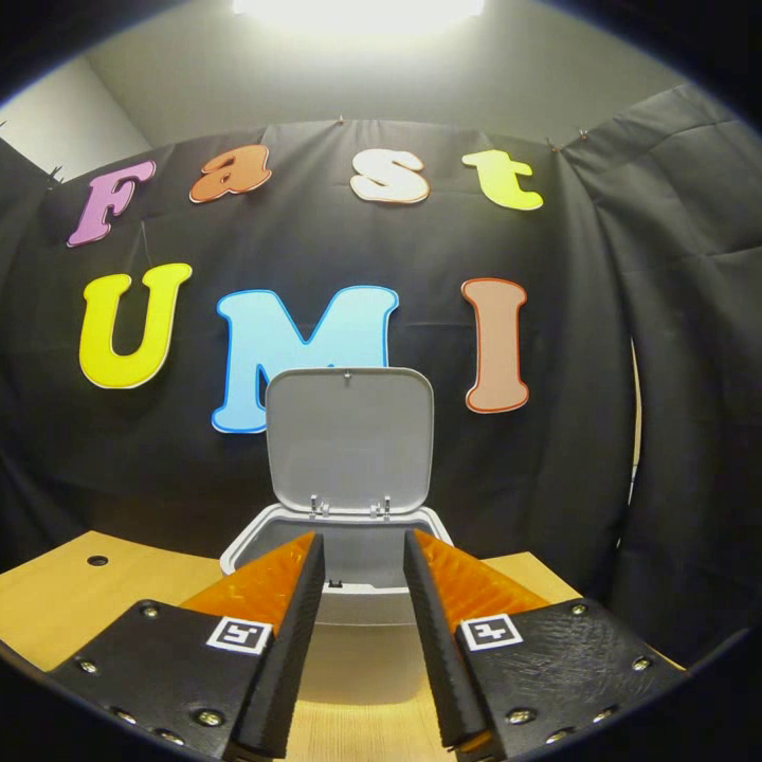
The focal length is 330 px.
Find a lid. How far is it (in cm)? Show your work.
Pixel: (346, 414)
Edge pixels: (267, 440), (432, 440)
Size in the image = 432 - 267 = 165 px
Real size ≈ 19.3 cm
Depth = focal length × real size / size in the image = 330 × 19.3 / 165 = 38.6 cm
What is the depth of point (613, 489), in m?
0.601
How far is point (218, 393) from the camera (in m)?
0.597
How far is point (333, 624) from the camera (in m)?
0.207
